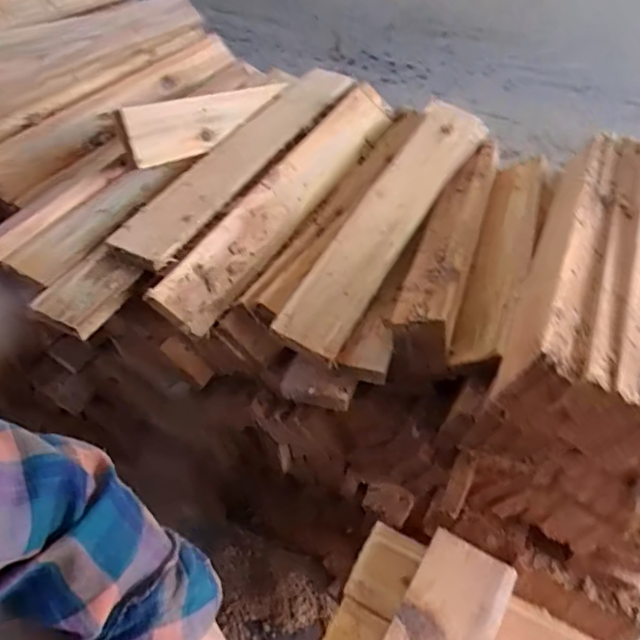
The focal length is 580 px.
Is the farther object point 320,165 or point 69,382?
point 69,382

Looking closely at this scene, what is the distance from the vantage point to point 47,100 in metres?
0.785

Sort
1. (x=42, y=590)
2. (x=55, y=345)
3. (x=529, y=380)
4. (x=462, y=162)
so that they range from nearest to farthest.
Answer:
(x=42, y=590) → (x=529, y=380) → (x=462, y=162) → (x=55, y=345)

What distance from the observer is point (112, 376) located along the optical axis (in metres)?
1.026

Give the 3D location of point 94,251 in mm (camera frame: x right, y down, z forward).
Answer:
(-256, -77, 657)

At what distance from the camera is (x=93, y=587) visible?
0.323m

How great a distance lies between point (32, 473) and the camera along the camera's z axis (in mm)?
304

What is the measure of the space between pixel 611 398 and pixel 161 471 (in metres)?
0.897

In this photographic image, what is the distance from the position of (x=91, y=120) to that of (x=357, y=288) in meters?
0.484

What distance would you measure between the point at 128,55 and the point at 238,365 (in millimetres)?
564

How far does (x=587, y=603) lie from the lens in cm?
63.4

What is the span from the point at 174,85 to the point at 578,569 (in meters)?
0.859

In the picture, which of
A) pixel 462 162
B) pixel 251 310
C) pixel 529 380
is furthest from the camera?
pixel 462 162

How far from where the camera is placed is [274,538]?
3.553 feet

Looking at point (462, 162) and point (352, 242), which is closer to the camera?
point (352, 242)

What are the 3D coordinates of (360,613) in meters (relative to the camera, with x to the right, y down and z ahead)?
(0.034, 0.243, 0.478)

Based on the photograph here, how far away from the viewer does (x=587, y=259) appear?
1.821ft

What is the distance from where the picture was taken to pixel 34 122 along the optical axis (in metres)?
0.796

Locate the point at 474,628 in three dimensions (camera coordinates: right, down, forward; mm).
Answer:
(120, 240, 448)

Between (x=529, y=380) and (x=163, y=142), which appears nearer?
(x=529, y=380)

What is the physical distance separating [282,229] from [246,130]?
0.188 m

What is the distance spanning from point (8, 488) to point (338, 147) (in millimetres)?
636

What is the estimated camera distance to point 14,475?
29.9 centimetres
